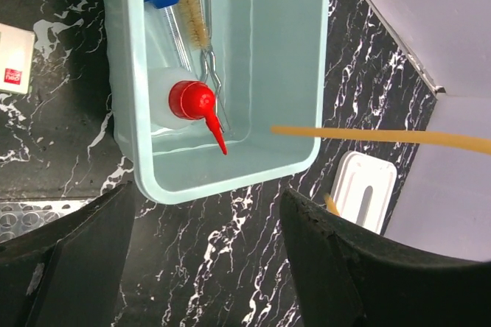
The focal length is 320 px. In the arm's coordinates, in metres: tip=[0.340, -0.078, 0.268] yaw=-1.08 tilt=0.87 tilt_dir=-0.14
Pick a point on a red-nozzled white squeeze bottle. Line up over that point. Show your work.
Red-nozzled white squeeze bottle: pixel (187, 99)
Spot straight below the gripper: (78, 130)
Error right in the picture: about 0.057 m
Error up in the picture: about 0.038 m
Picture right, in the arm's axes = (cos(yaw), sin(yaw)) = (cos(-1.08), sin(-1.08)) = (0.471, -0.882)
Picture up, in the arm's axes = (-sin(yaw), cos(yaw)) = (0.882, 0.471)
Move = error right * picture right + error up * picture up = 0.057 * (0.471, -0.882) + 0.038 * (0.882, 0.471) = (0.060, -0.032) m
Target = tip + move = (0.340, -0.078) + (0.060, -0.032) = (0.400, -0.110) m
Length of the move = sqrt(0.060^2 + (-0.032)^2) = 0.068 m
Already lined up (within 0.02 m)? 0.068 >= 0.02, so no
